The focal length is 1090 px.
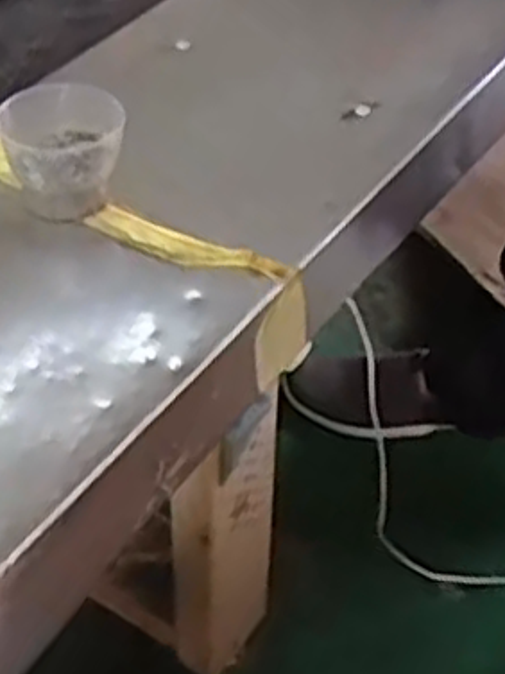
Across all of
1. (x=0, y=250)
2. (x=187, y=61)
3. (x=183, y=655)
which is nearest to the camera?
(x=0, y=250)

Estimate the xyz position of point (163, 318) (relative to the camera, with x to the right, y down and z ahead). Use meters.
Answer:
(-0.041, -0.009, 0.505)

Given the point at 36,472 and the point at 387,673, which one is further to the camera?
the point at 387,673

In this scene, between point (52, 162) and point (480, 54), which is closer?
point (52, 162)

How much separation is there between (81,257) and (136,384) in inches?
3.79

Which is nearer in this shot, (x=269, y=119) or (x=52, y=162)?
(x=52, y=162)

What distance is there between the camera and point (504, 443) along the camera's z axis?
1.257 meters

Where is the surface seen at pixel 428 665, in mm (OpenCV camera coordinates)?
(175, 326, 1116)

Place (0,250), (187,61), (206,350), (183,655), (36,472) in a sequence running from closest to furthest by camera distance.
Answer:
(36,472) → (206,350) → (0,250) → (187,61) → (183,655)

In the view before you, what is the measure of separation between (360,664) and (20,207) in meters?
0.710

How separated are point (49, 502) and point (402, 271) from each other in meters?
1.030

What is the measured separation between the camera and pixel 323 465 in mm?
1198

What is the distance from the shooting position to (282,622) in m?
1.122

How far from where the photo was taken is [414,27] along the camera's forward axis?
749 mm

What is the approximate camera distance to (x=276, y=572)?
3.726ft

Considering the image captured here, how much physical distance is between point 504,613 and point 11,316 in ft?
2.573

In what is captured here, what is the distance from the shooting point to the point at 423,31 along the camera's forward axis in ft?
2.458

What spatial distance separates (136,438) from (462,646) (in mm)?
758

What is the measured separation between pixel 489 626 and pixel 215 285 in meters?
0.736

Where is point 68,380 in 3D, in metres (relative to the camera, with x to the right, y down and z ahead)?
(-0.081, 0.019, 0.480)

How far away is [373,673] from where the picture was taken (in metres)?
1.107

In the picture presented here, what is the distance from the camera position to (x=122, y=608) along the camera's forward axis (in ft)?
3.529

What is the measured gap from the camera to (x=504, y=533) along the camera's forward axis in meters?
1.232
